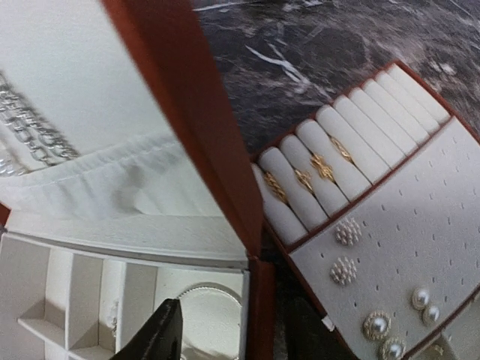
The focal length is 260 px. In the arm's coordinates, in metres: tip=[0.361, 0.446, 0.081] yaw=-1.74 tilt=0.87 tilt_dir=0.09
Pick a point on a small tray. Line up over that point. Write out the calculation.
Small tray: at (420, 226)
Where the gripper would land: (235, 310)
Offset right in the picture: about 0.096 m
Offset up in the picture: about 0.033 m
Picture right, in the arm's axes = (cos(yaw), sin(yaw)) = (cos(-1.74), sin(-1.74)) = (-0.168, -0.986)
Picture up, in the arm's axes = (-sin(yaw), cos(yaw)) = (0.986, -0.168)
Move = offset right * picture right + offset up * picture up = 0.096 * (-0.168, -0.986) + 0.033 * (0.986, -0.168) = (0.016, -0.100) m
New position = tip + move = (0.361, 0.446) + (0.016, -0.100) = (0.377, 0.346) m
Distance to move = sqrt(0.016^2 + (-0.100)^2) = 0.101 m
Lined up already (within 0.02 m)? 0.101 >= 0.02, so no
